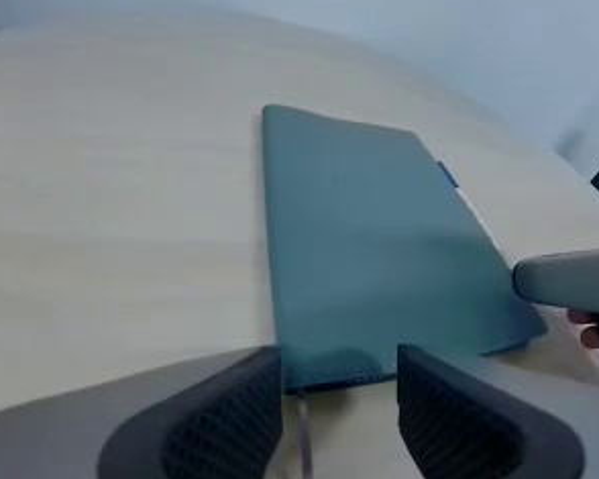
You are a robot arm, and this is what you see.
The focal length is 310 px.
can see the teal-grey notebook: 1.
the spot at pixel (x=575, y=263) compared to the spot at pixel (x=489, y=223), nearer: The spot at pixel (x=575, y=263).
